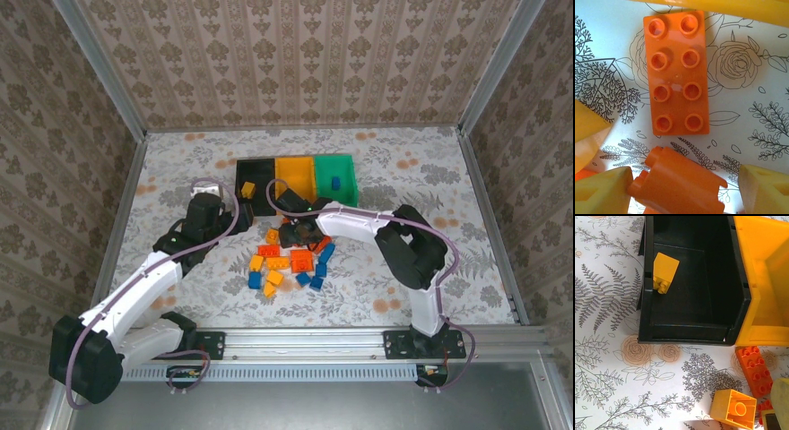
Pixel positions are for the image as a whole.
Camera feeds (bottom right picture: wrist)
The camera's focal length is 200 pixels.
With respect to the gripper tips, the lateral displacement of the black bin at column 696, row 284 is 4.2 cm right.
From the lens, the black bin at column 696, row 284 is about 30.8 cm away.
